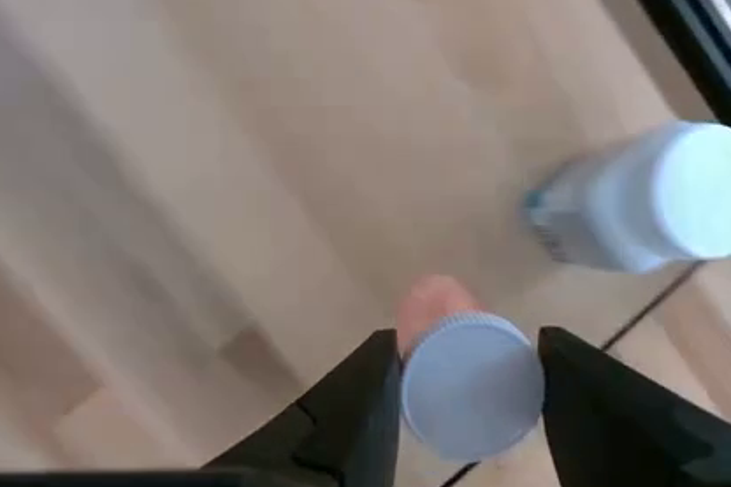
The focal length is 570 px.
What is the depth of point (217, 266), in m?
0.21
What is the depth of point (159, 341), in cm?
24.6
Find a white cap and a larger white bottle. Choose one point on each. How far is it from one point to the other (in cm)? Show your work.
White cap: pixel (464, 384), depth ≈ 9.8 cm
Larger white bottle: pixel (661, 201), depth ≈ 15.7 cm
Offset in the image plane ≈ 7.0 cm
Depth offset = 15.7 - 9.8 = 5.9 cm
Straight-line distance = sqrt(offset in the image plane^2 + depth offset^2) = sqrt(7.0^2 + 5.9^2) = 9.2 cm
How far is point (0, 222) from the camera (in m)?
0.24
